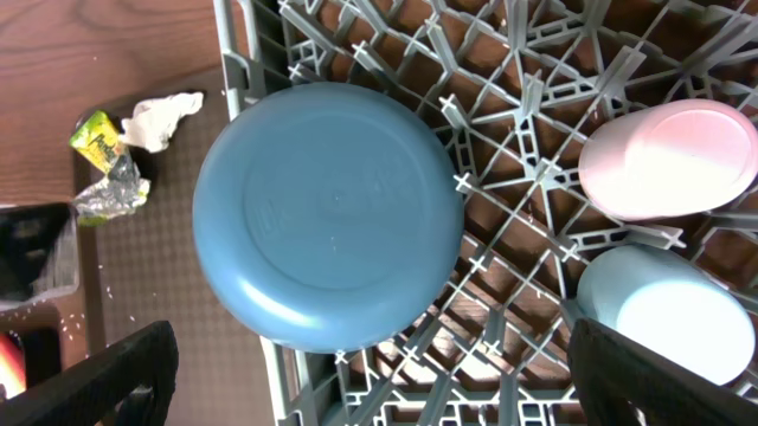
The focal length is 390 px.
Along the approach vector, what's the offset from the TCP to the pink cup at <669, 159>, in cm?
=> 11.7 centimetres along the approach axis.
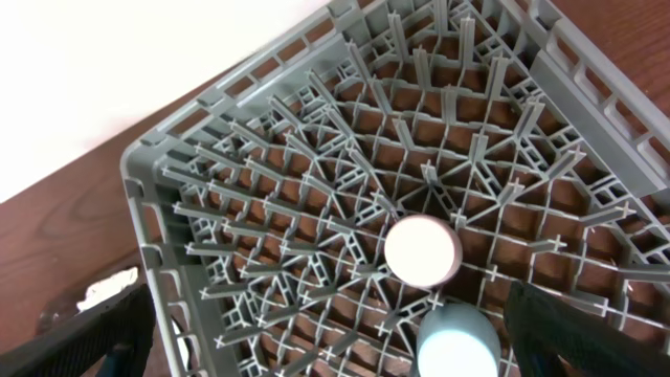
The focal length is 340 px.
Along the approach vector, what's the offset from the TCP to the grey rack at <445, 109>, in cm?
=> 29.2 centimetres along the approach axis.
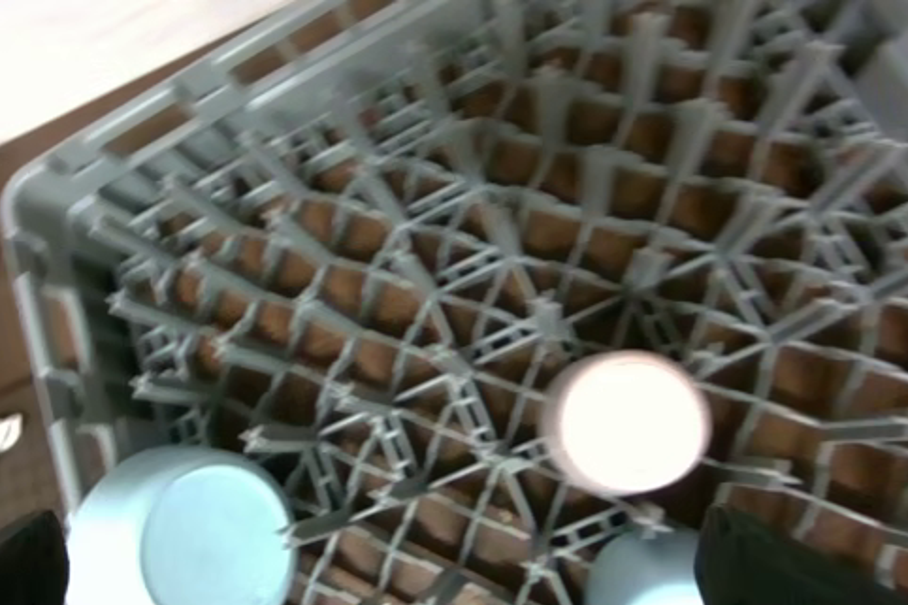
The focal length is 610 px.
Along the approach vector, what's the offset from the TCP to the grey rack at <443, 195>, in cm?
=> 31.9 centimetres along the approach axis.
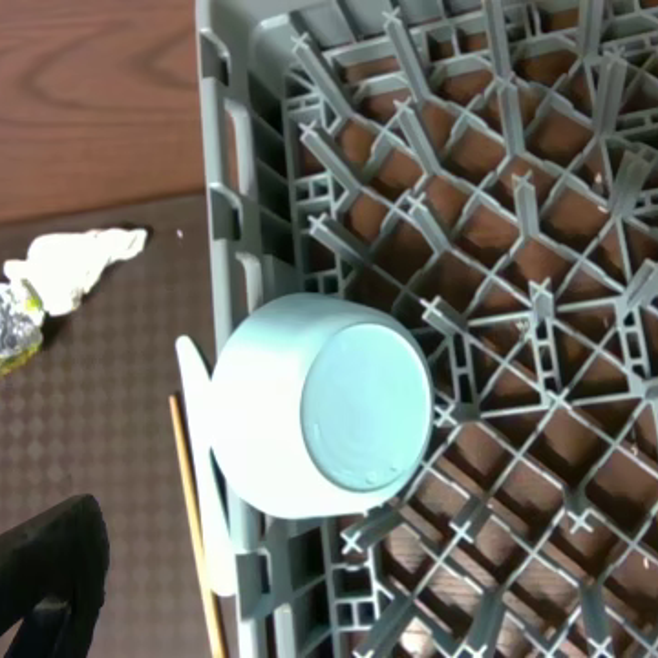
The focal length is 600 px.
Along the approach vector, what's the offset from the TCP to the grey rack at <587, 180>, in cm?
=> 29.6 centimetres along the approach axis.
